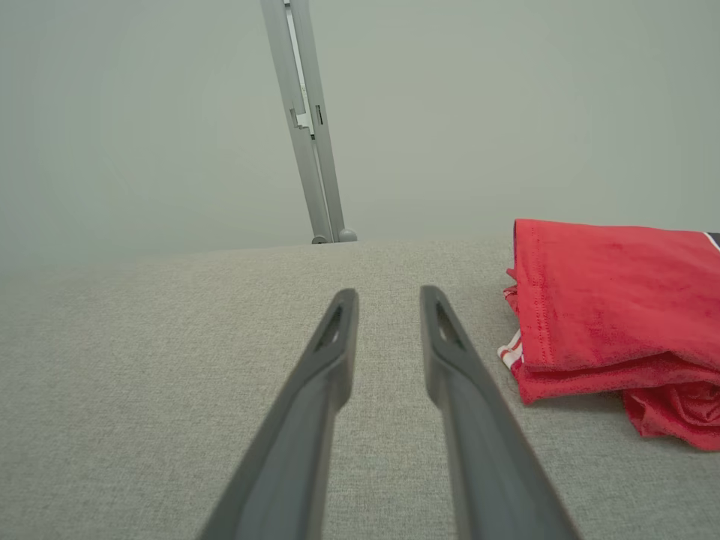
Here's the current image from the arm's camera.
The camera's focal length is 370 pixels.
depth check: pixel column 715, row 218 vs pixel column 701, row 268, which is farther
pixel column 715, row 218
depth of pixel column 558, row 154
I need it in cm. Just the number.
69.0
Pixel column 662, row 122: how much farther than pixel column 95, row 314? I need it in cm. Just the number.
22.4
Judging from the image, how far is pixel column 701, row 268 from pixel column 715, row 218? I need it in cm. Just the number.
71.3
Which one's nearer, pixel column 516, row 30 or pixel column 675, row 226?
pixel column 516, row 30
